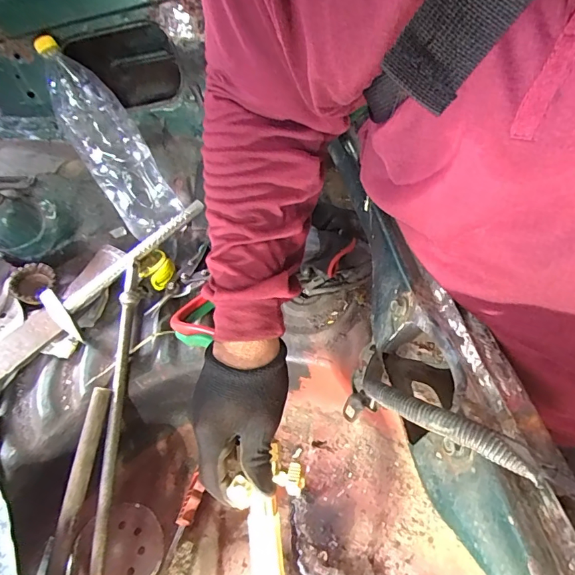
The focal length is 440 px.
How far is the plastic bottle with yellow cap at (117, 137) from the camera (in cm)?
69.1
